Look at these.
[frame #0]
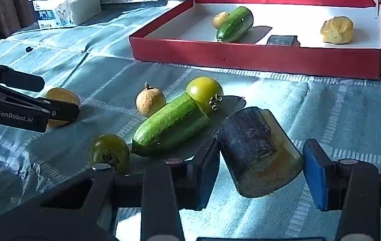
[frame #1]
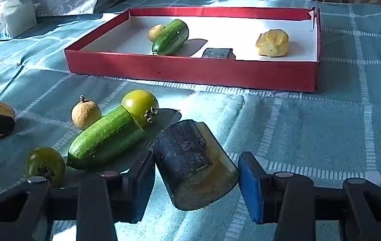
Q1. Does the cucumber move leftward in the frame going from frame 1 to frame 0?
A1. no

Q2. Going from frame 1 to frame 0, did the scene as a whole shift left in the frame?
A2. no

